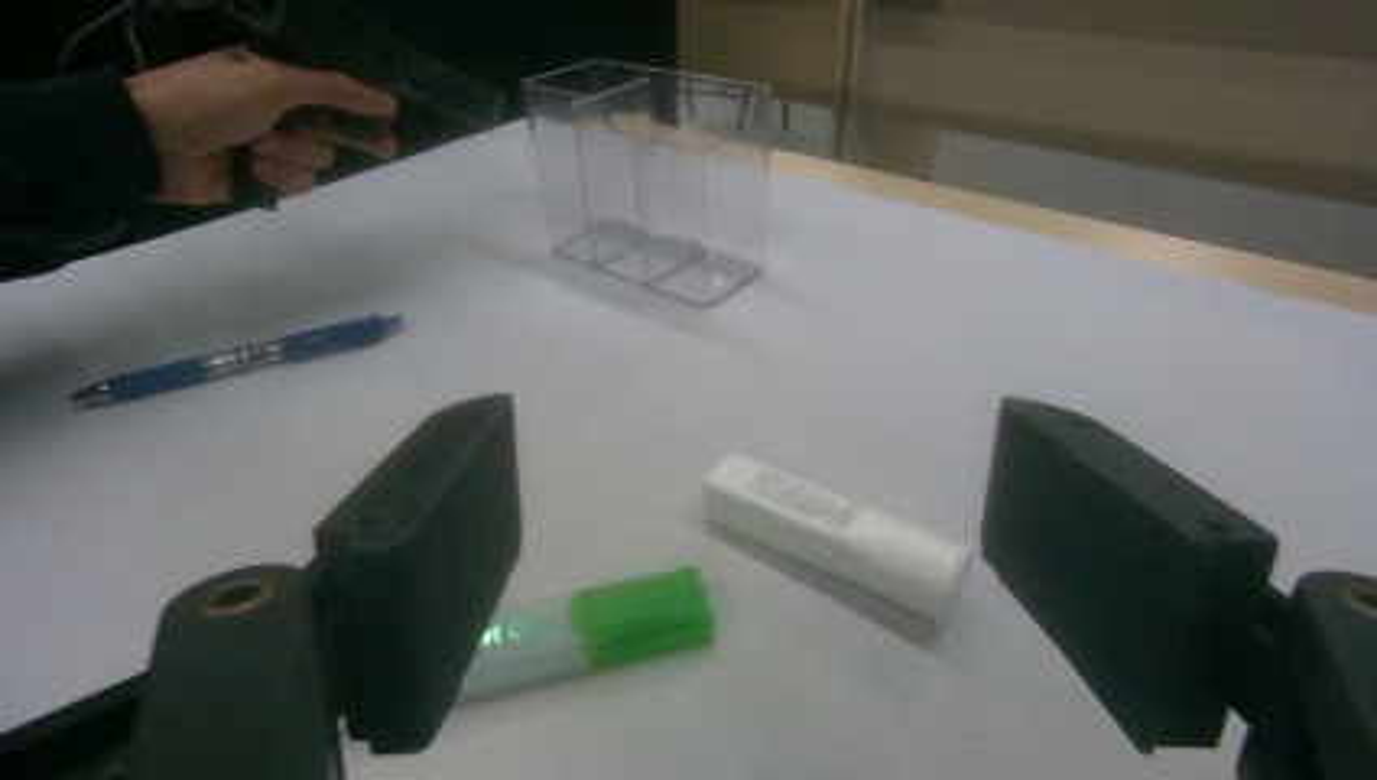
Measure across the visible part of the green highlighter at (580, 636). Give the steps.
Real span ~ 2.2 cm
Edges: (571, 595), (589, 671)
Span in pixels = sqrt((589 - 571)**2 + (671 - 595)**2) = 78 px
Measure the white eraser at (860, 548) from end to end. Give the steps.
Real span ~ 8.8 cm
Edges: (704, 486), (960, 589)
Span in pixels = sqrt((960 - 704)**2 + (589 - 486)**2) = 276 px
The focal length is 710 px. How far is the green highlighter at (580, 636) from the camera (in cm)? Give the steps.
Depth = focal length * real span / span in pixels = 710 * 2.2 / 78 = 20.0 cm
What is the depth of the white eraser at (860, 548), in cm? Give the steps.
Depth = focal length * real span / span in pixels = 710 * 8.8 / 276 = 22.6 cm
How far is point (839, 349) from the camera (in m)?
0.34
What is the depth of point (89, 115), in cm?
30.9
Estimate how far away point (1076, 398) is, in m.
0.31
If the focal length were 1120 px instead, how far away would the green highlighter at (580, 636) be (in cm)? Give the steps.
Depth = focal length * real span / span in pixels = 1120 * 2.2 / 78 = 31.6 cm
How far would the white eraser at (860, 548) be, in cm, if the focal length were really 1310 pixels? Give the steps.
Depth = focal length * real span / span in pixels = 1310 * 8.8 / 276 = 41.8 cm
